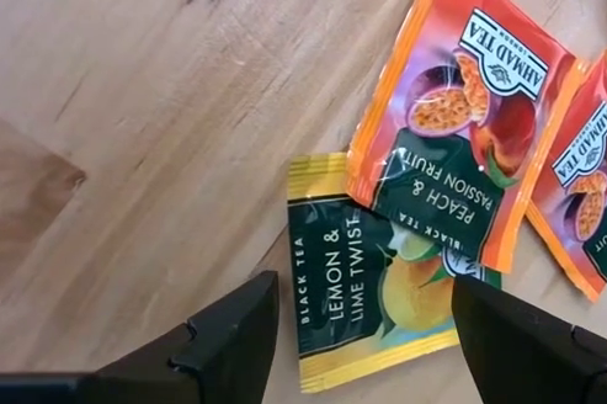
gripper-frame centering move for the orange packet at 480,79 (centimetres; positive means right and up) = 3.1, 5.6
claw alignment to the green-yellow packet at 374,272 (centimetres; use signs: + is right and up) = 0.1, 0.3
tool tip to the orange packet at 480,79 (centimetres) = 6.9
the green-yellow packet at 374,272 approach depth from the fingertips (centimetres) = 0.8
